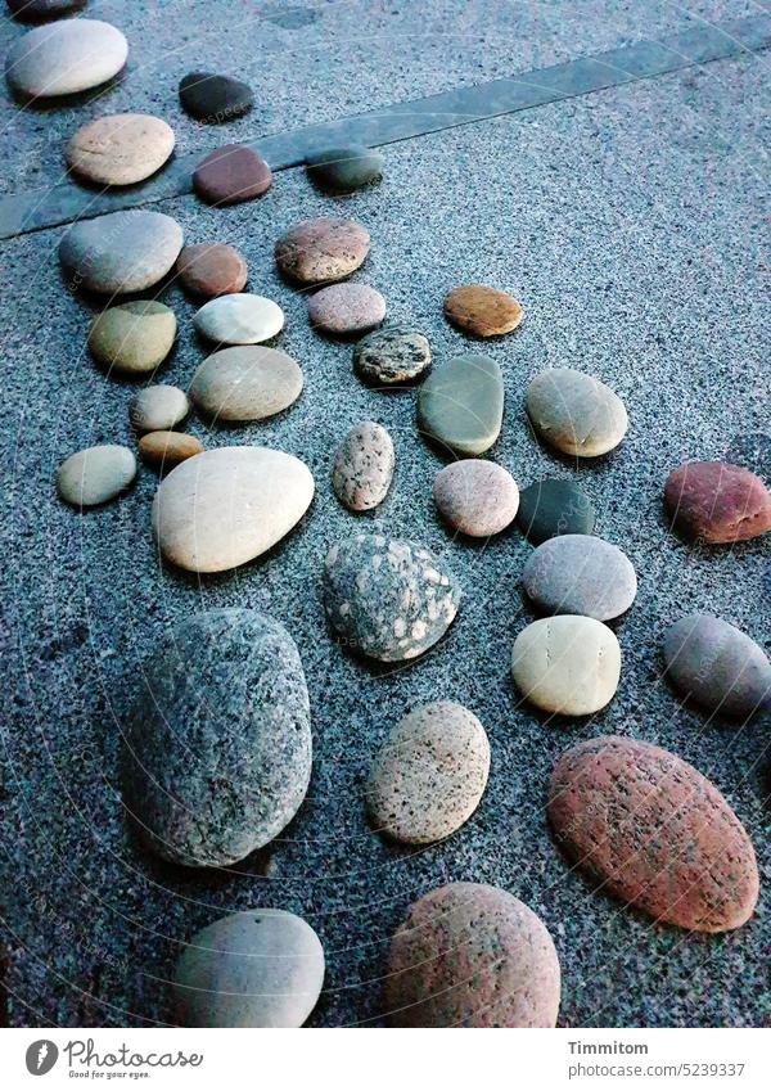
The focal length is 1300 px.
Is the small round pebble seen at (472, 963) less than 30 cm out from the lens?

No

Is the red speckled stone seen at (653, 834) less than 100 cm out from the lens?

Yes

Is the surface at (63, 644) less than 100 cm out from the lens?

Yes

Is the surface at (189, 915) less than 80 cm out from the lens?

Yes

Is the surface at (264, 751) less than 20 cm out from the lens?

No

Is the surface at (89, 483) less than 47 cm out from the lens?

No

